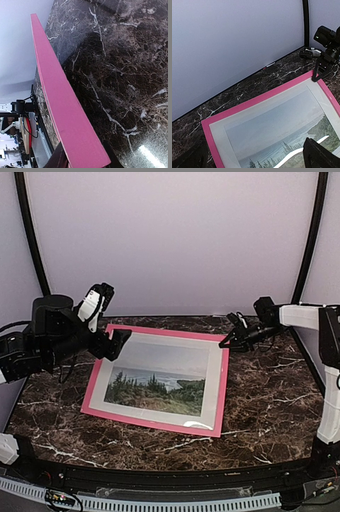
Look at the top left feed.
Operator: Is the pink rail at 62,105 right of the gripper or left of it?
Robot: Left
